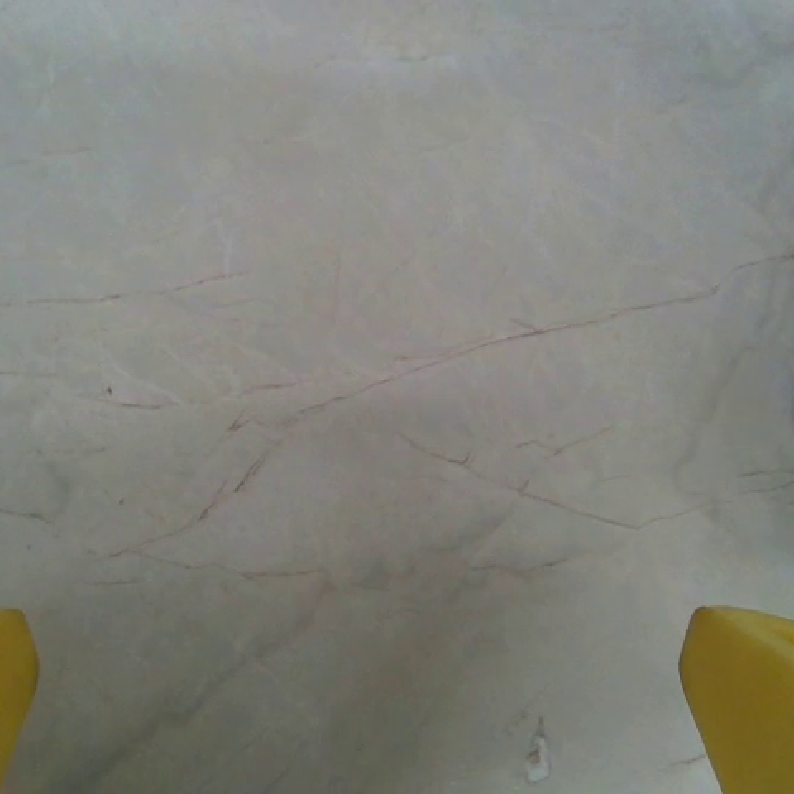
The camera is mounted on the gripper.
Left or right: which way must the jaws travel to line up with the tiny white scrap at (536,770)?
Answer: Right, as far as I can tell.
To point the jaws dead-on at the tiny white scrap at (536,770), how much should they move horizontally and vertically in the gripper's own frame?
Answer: Go 0.036 m to the right and 0.050 m down.
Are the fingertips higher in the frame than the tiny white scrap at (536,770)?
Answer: Yes.
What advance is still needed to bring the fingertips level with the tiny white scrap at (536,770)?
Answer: About 0.014 m, forward only.
